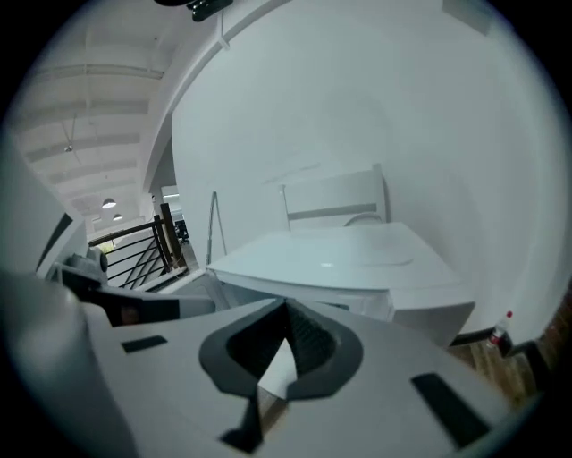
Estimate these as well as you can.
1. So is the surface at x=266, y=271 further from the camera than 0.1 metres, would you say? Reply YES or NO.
YES
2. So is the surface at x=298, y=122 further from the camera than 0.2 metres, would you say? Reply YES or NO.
YES
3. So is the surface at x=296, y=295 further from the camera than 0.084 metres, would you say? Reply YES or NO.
YES
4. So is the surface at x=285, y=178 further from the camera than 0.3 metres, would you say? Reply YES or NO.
YES
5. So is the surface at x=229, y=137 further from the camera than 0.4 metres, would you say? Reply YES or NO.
YES
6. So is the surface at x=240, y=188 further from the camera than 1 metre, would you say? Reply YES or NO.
NO
